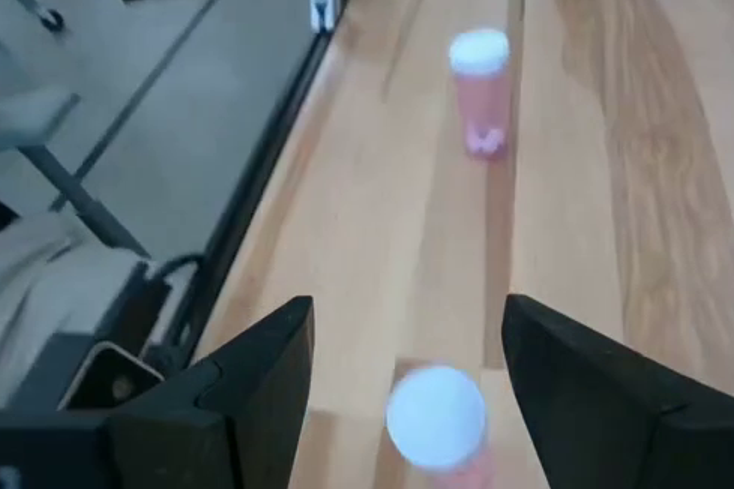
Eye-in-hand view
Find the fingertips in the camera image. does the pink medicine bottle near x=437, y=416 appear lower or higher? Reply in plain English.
In the camera image, the pink medicine bottle near x=437, y=416 appears lower than the fingertips.

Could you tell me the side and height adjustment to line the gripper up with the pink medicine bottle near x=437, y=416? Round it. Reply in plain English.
1 centimetre right and 4 centimetres down in the gripper's own frame.

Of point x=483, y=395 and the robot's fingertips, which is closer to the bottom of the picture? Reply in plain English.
Point x=483, y=395 is closer to the bottom edge than the robot's fingertips.

